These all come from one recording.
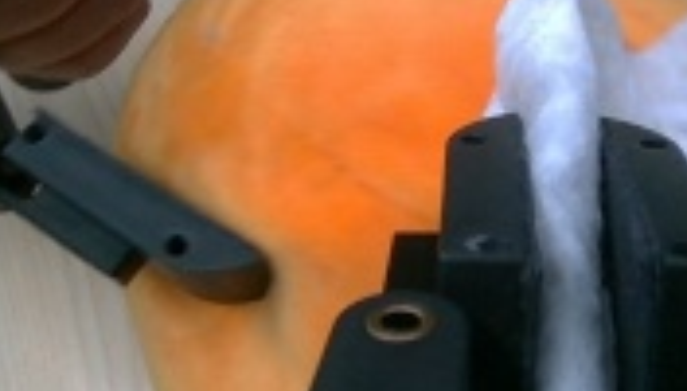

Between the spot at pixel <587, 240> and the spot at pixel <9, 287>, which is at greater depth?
spot at pixel <9, 287>
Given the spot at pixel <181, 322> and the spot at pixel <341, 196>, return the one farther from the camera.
spot at pixel <181, 322>
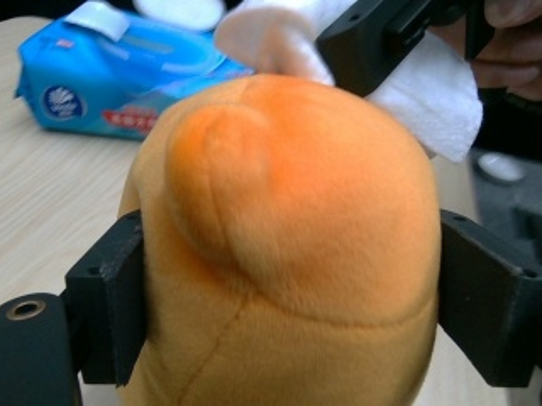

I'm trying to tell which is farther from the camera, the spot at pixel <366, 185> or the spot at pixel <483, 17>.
spot at pixel <483, 17>
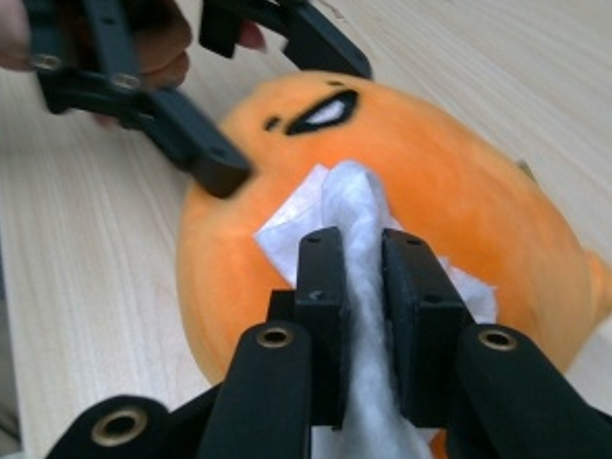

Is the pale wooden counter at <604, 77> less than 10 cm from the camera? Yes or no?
no
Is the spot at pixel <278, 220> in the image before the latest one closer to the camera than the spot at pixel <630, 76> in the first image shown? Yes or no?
yes
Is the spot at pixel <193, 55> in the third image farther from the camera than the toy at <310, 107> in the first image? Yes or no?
yes
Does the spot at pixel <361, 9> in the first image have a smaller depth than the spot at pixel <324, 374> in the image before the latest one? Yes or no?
no
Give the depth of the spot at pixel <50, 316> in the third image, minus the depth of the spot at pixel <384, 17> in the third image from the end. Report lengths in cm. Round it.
9
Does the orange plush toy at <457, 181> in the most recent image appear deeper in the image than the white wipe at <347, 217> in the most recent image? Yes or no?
yes
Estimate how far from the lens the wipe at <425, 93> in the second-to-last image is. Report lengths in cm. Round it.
12
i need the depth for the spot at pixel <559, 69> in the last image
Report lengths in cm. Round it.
28
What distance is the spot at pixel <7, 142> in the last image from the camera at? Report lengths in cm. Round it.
29
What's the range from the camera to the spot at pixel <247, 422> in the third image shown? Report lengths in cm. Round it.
5
